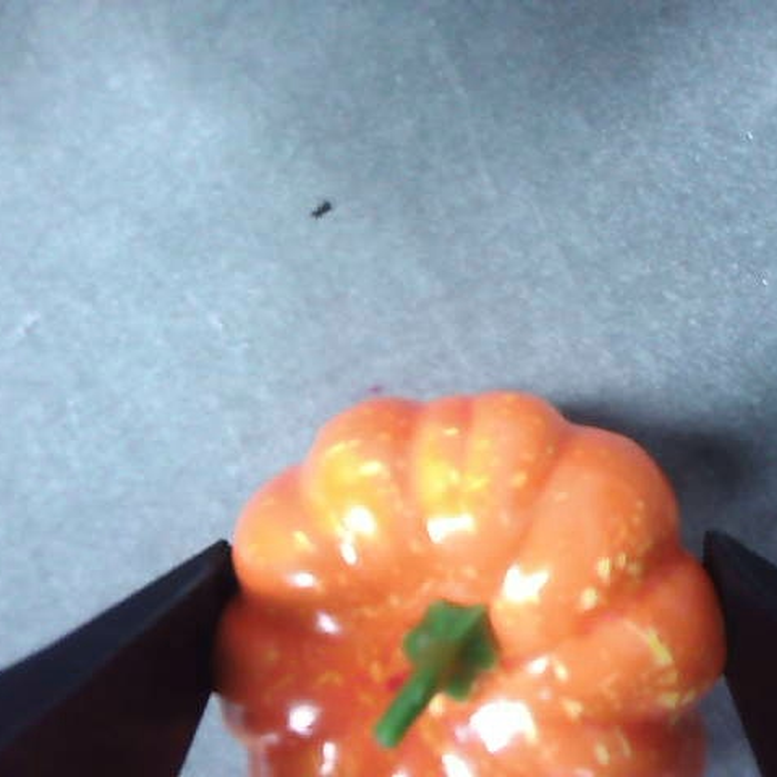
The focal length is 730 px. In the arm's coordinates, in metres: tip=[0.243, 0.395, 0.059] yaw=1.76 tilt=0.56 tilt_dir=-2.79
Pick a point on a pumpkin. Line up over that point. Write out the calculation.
Pumpkin: at (473, 591)
Where the gripper would land: (473, 561)
Gap right in the image: about 0.002 m
Gap up in the image: about -0.002 m
Image right, in the arm's axes = (cos(yaw), sin(yaw)) = (cos(1.76), sin(1.76)) = (-0.188, 0.982)
Image up, in the arm's axes = (-sin(yaw), cos(yaw)) = (-0.982, -0.188)
Move = gap right * image right + gap up * image up = 0.002 * (-0.188, 0.982) + (-0.002) * (-0.982, -0.188) = (0.002, 0.002) m
New position = tip + move = (0.243, 0.395) + (0.002, 0.002) = (0.245, 0.397) m
Length of the move = sqrt(0.002^2 + 0.002^2) = 0.003 m
Already lined up (within 0.02 m)? 0.003 < 0.02, so yes
